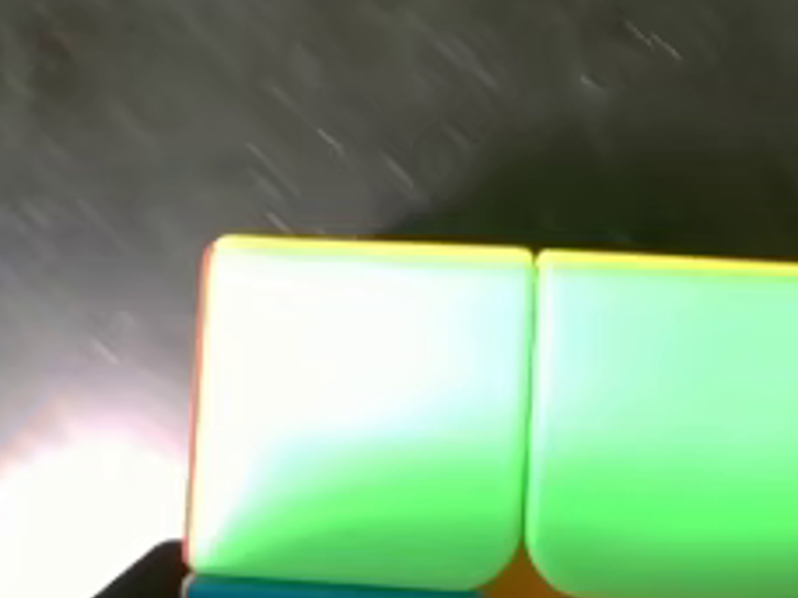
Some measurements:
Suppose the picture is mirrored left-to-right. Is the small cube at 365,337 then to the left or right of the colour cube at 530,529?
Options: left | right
right
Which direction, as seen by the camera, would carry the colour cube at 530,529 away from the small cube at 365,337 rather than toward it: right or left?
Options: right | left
right
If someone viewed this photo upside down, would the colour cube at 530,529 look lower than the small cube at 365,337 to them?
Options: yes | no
no
